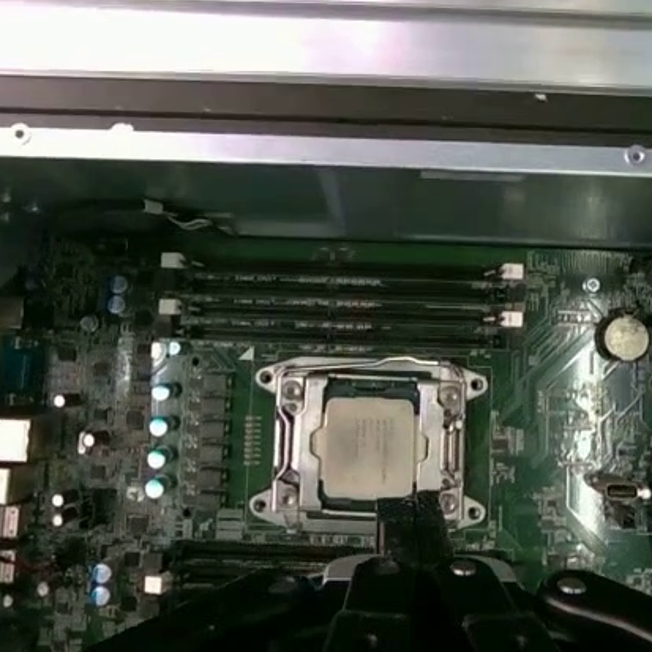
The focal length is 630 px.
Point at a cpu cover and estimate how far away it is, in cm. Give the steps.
Location: (289, 439)
Edge pixels: (369, 359), (369, 517)
Apparent size = 517 − 359 = 158 px
Physical size ≈ 6.7 cm
Depth = focal length × physical size / apparent size = 630 × 6.7 / 158 = 26.7 cm
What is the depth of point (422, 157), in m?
0.138
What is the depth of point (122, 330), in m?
0.281
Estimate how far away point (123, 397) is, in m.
0.279
